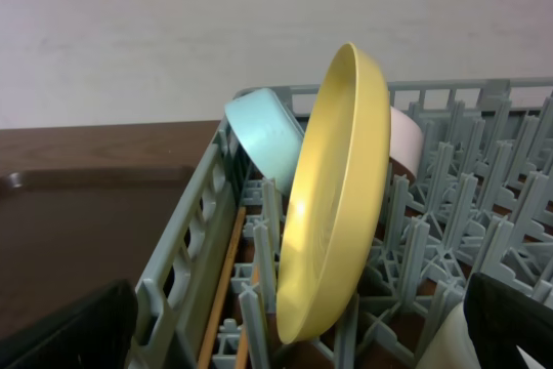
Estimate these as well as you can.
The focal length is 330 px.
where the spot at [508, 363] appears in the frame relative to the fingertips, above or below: Below.
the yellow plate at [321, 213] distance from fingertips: 0.19 metres.
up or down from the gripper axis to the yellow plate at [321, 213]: Down.
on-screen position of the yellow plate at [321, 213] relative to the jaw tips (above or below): Above.
